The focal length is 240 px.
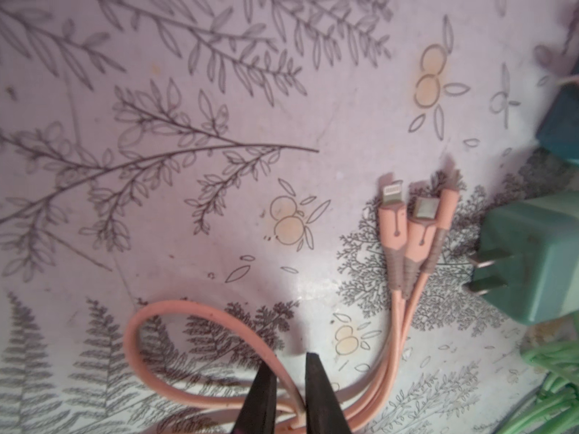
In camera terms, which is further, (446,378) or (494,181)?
(446,378)

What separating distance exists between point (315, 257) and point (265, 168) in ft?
0.11

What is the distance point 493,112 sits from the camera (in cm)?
8.8

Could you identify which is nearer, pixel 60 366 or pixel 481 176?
pixel 60 366

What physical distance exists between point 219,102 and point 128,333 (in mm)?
71

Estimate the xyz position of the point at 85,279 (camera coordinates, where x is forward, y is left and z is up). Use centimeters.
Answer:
(6.8, 5.7, -1.7)

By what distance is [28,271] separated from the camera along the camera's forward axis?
6.4cm

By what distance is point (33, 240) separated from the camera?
0.06 metres

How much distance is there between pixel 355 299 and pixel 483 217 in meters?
0.06

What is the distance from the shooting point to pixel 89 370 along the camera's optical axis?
3.01 inches

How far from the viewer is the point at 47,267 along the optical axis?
65mm

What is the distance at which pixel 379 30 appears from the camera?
0.229ft

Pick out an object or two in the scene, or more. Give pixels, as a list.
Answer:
- pink cable (130,339)

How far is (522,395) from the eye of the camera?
0.17 meters

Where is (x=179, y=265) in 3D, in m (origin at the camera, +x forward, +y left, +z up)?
(0.074, 0.034, -0.014)

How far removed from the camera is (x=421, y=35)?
0.07m

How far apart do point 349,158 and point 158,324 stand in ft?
0.26
